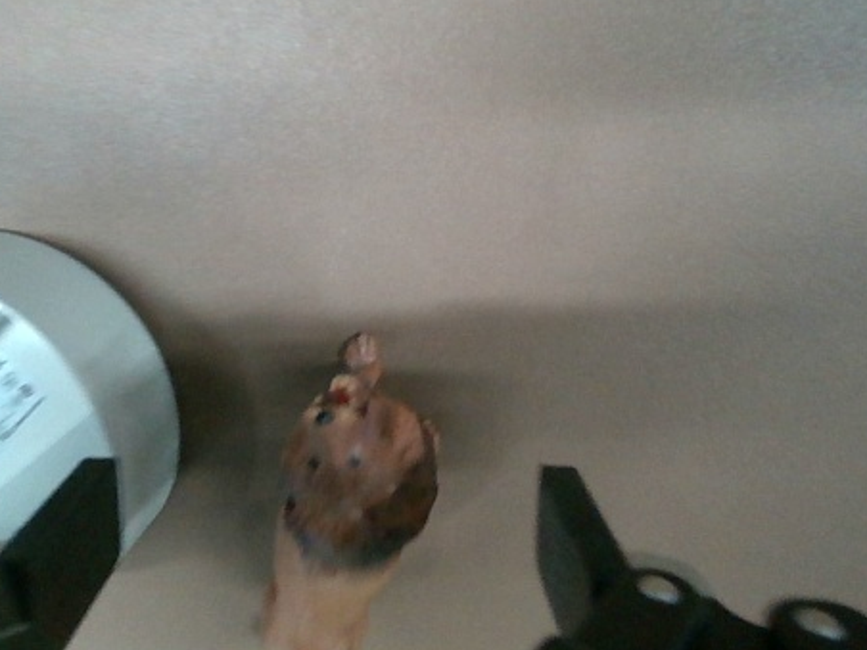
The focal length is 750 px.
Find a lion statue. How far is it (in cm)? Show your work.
Position in the image: (357, 503)
Endpoints: (284, 481), (406, 546)
Size in the image = sqrt((406 - 284)**2 + (546 - 481)**2) = 138 px
True size ~ 2.8 cm
Depth = focal length * true size / size in the image = 750 * 2.8 / 138 = 15.2 cm
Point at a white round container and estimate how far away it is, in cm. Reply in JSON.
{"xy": [46, 359], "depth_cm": 19.0}
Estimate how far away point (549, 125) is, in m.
0.186
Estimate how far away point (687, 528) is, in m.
0.206
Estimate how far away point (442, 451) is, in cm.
21.4
